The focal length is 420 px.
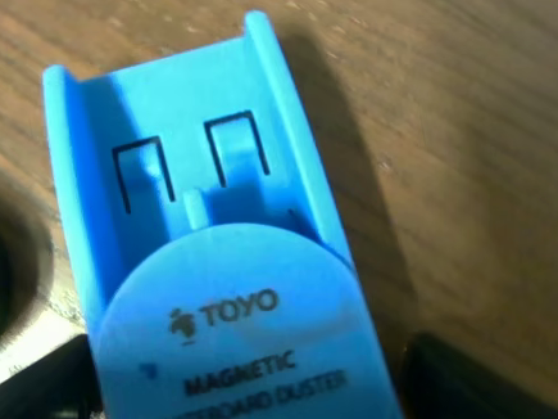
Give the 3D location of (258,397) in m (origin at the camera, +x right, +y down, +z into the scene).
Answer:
(-0.004, 0.032, 0.070)

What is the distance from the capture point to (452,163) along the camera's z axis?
0.355 feet

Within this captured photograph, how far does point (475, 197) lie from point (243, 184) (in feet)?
0.20

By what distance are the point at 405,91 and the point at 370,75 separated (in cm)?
1.0

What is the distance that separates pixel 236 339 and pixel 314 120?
6.0cm

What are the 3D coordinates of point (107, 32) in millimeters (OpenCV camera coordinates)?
(-46, -47, 107)

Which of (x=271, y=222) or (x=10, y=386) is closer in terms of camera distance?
(x=10, y=386)

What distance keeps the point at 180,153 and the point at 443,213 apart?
0.07m

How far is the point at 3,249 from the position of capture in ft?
0.32

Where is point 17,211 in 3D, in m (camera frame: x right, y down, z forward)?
(-0.066, 0.000, 0.100)

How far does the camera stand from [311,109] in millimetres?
108

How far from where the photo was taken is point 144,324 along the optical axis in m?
0.07

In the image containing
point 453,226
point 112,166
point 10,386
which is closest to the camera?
point 10,386

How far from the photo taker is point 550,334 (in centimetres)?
10.4

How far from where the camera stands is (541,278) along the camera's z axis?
106 millimetres

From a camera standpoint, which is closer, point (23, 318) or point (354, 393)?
point (354, 393)

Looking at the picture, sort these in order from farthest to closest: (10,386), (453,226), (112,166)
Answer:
(453,226) → (112,166) → (10,386)

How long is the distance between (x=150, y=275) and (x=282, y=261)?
2.3 cm

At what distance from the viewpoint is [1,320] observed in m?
0.10

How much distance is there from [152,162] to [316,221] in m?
0.04

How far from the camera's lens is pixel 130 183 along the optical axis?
0.09 metres

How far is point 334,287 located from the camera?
0.07 m
